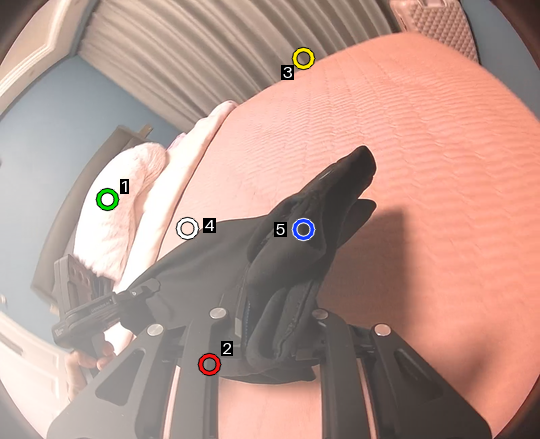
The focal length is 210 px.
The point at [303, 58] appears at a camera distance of 99.1 cm.
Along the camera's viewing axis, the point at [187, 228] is 54.0 cm out.
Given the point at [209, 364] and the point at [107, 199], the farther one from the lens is the point at [107, 199].
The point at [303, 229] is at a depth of 8.6 cm.
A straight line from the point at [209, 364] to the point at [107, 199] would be 95.3 cm long.
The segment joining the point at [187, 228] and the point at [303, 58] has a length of 121.3 cm.
